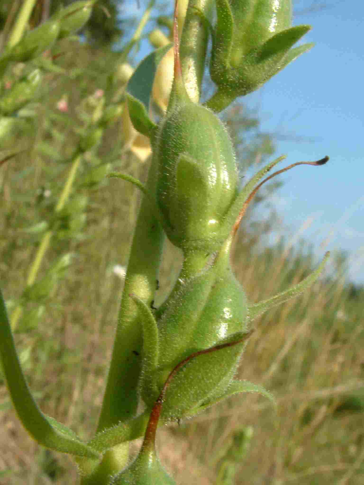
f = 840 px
> Estimate the distance from the camera to the narrow pointed leaf at (148, 345).
92 mm
> For this image, determine the depth of the green seed capsule at (197, 333).
92 mm
> How far do you reckon the narrow pointed leaf at (148, 345) is from the green seed capsule at (197, 333)?
6 mm
> how far away is the spot at pixel (192, 240) from the camera in this shot
97 mm
> Could you estimate how far the spot at pixel (201, 305) is from the camera?
92 mm
